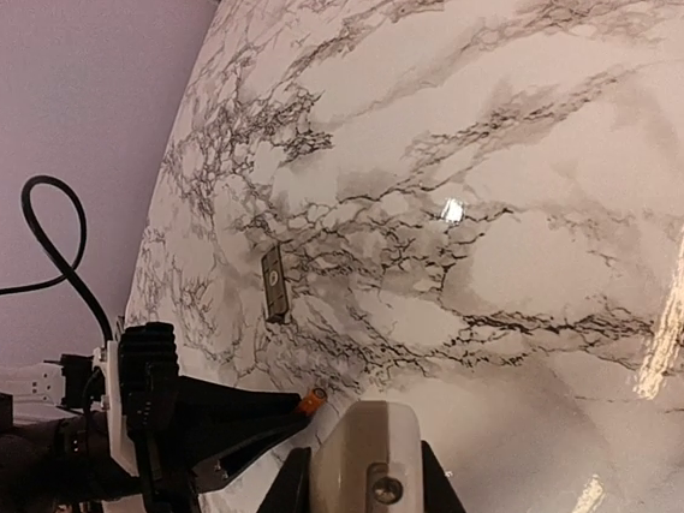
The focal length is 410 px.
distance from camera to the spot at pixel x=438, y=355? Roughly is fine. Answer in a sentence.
As far as I can tell, the spot at pixel x=438, y=355 is 19 centimetres from the camera.
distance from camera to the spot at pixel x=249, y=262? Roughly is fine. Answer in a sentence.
As far as I can tell, the spot at pixel x=249, y=262 is 35 centimetres from the camera.
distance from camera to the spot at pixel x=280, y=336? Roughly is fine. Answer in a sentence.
As far as I can tell, the spot at pixel x=280, y=336 is 29 centimetres from the camera.
